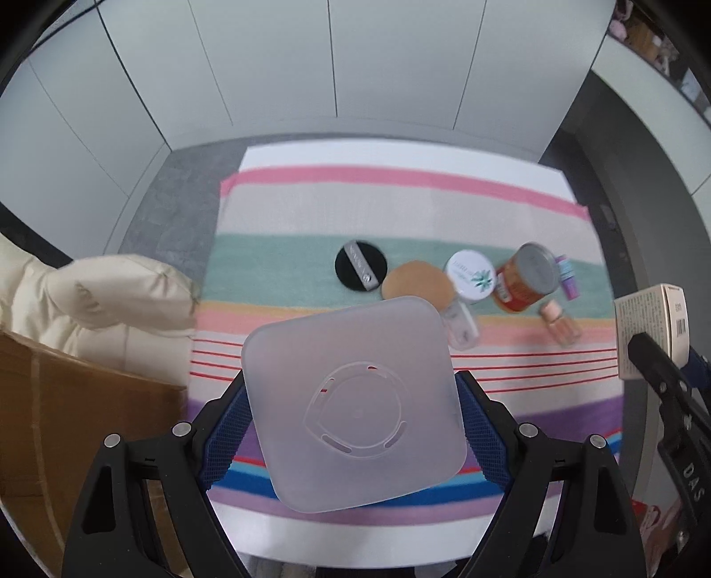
Depth reading at pixel [485, 95]? about 0.697m
Depth reading at pixel [557, 286]? about 0.214m
Depth reading at pixel [214, 476]? about 0.063m
